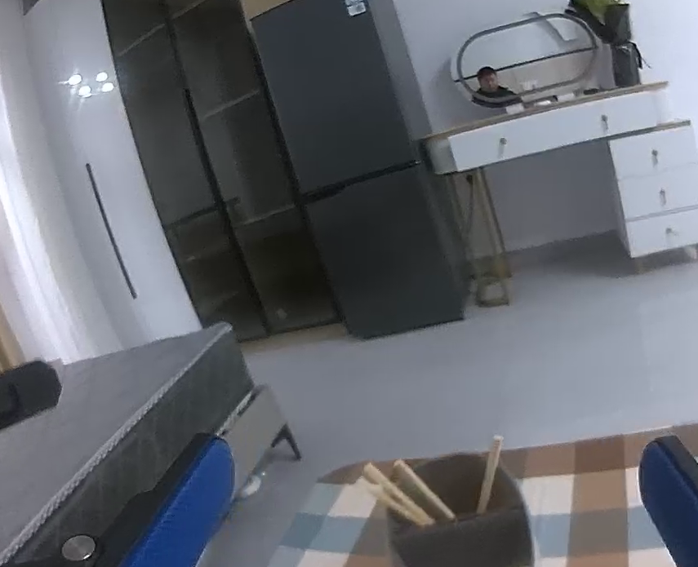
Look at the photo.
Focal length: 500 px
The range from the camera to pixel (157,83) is 6.9 ft.
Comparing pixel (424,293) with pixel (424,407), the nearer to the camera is pixel (424,407).
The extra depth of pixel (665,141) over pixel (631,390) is 1.2 ft.
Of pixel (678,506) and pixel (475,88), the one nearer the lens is pixel (678,506).
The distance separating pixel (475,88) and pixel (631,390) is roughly 4.9 ft.
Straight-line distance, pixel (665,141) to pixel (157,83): 7.1 ft.
